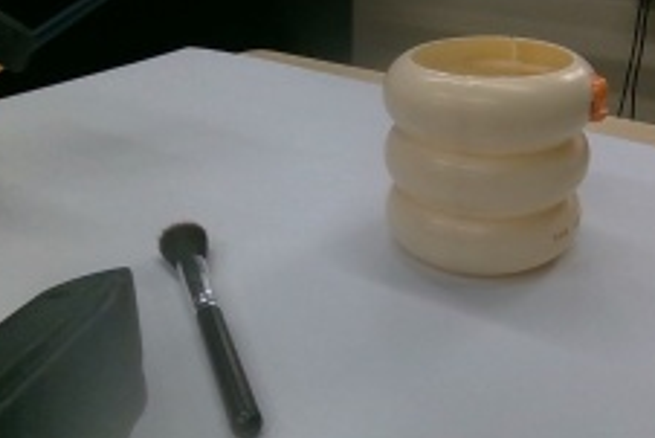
### What width must the gripper clear to close on the cream ribbed cup at pixel <488, 155>?
95 mm.

### Looking at this photo, what's the depth of the cream ribbed cup at pixel <488, 155>?
278 mm.

